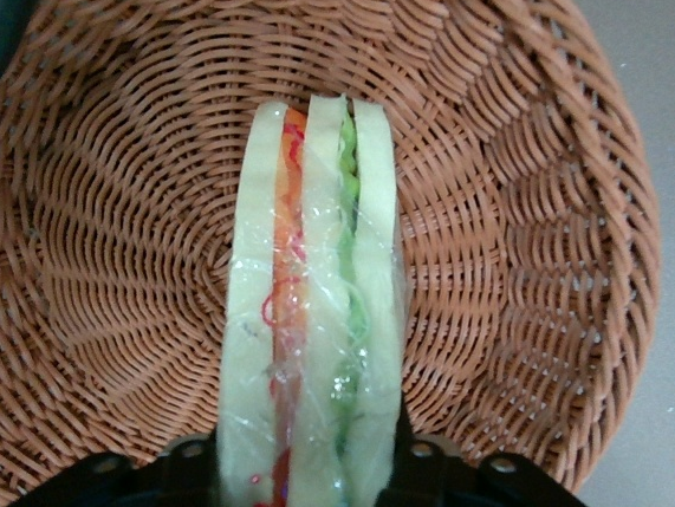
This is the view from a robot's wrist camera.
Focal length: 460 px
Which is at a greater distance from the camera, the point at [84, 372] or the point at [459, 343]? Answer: The point at [84, 372].
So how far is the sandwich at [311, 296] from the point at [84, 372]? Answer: Roughly 6.7 in.
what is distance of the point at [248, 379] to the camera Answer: Roughly 4.6 in.
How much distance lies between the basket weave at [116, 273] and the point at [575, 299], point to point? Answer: Roughly 7.7 in.
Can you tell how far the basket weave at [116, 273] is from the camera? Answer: Roughly 8.4 in.
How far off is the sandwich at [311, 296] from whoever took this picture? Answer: Roughly 4.9 in.
